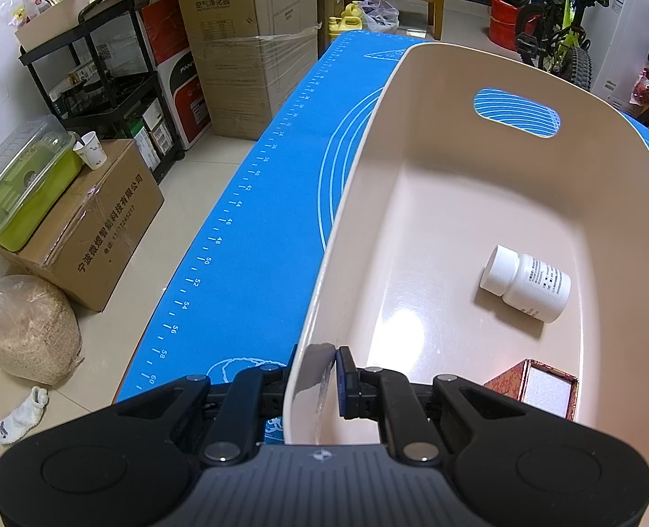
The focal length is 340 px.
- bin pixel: (459, 194)
